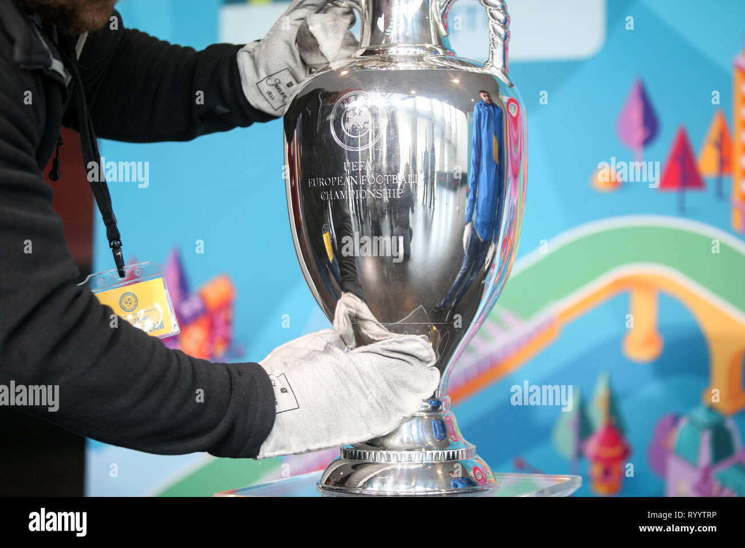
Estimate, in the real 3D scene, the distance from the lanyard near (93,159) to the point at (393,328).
Approximately 36.6 centimeters.
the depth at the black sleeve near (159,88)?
Approximately 144.9 centimeters.
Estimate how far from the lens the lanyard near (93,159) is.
Approximately 124.8 centimeters.
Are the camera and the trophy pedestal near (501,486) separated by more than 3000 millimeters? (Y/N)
N.
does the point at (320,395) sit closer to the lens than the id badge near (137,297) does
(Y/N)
Y.
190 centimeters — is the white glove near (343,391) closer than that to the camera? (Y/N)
Y.
